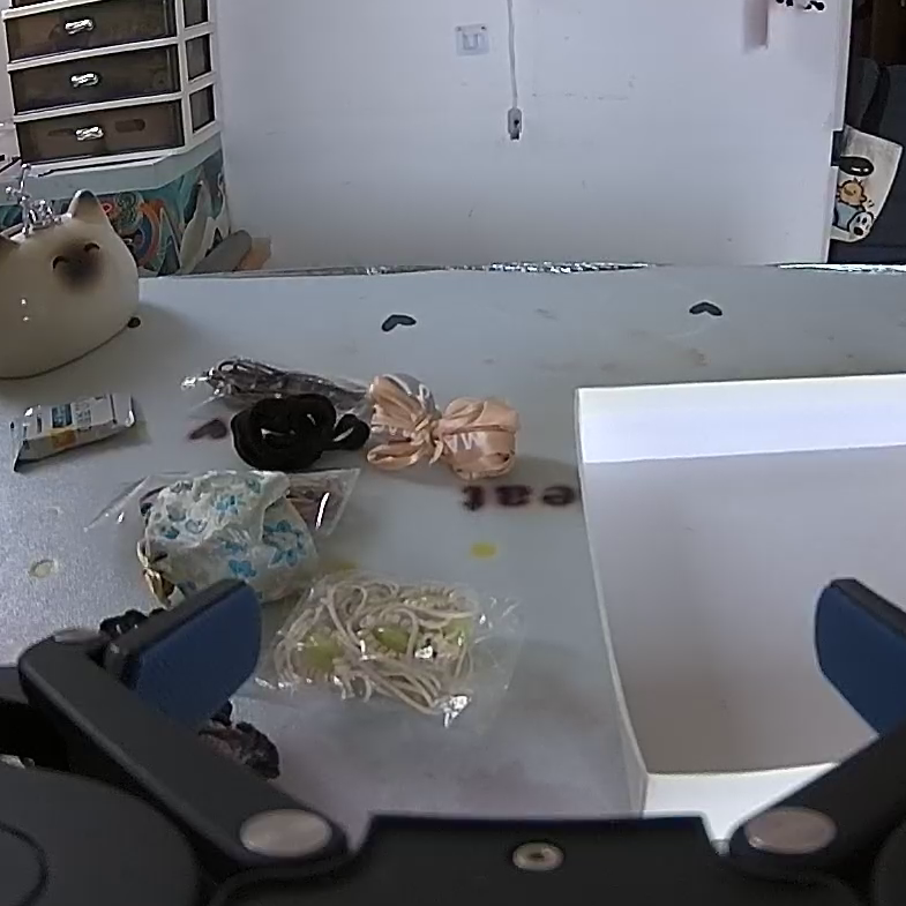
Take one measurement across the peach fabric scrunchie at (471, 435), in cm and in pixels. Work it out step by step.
Actual size ≈ 8.8 cm
Edge pixels: (372, 420), (515, 441)
Apparent size = √((515 − 372)² + (441 − 420)²) = 145 px
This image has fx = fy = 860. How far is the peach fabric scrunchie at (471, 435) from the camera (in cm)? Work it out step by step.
Distance from the camera = focal length × actual size / apparent size = 860 × 8.8 / 145 = 52.2 cm
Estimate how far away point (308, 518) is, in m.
0.456
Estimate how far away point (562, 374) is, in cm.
62.6
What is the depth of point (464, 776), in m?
0.325
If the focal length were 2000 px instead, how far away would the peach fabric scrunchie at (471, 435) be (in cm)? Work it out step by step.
Distance from the camera = focal length × actual size / apparent size = 2000 × 8.8 / 145 = 121.4 cm
